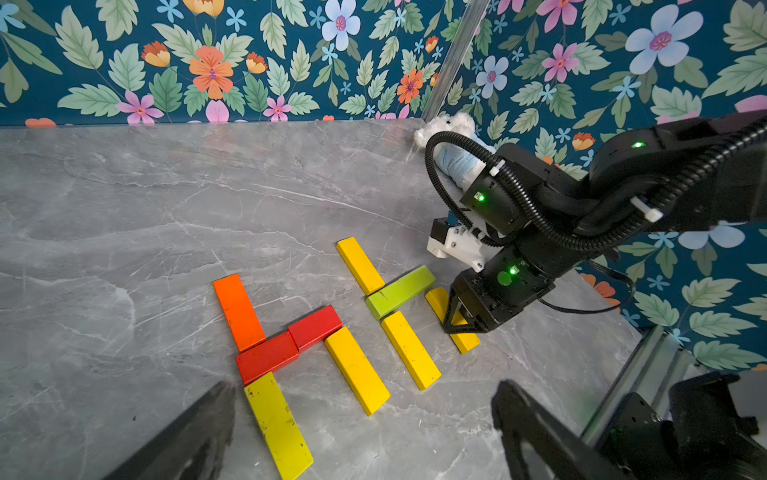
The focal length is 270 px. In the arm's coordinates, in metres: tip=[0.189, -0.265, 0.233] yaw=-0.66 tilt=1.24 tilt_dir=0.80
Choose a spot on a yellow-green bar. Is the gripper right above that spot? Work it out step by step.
Yellow-green bar: pixel (276, 423)
Going straight down, the gripper lands at: (301, 466)
Error right in the image ~ -0.029 m
Error up in the image ~ 0.031 m
Image right, in the arm's axes = (cos(yaw), sin(yaw)) = (cos(-0.66), sin(-0.66)) = (0.790, -0.613)
Image up, in the arm's axes = (-sin(yaw), cos(yaw)) = (0.613, 0.790)
Move = error right * image right + error up * image up = -0.029 * (0.790, -0.613) + 0.031 * (0.613, 0.790) = (-0.004, 0.042) m
Goal = tip + move = (0.189, -0.265) + (-0.004, 0.042) = (0.185, -0.223) m
Length of the move = sqrt((-0.004)**2 + 0.042**2) = 0.042 m
Lined up (within 0.02 m)? 0.042 >= 0.02, so no
